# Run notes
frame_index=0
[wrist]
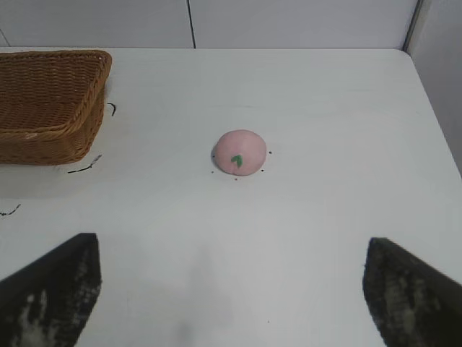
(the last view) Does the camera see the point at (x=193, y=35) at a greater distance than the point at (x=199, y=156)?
Yes
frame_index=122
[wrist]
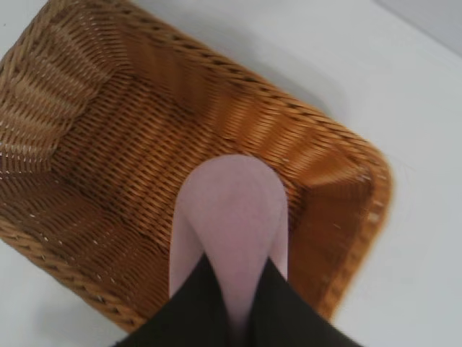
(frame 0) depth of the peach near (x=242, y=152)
~18.2 inches
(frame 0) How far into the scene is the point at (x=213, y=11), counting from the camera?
~26.2 inches
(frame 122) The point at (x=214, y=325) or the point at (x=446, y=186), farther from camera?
The point at (x=446, y=186)
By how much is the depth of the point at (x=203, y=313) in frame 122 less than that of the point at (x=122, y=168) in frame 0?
16.2 inches
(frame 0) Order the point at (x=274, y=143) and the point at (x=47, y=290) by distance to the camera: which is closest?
The point at (x=47, y=290)
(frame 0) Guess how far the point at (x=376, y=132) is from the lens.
~20.8 inches
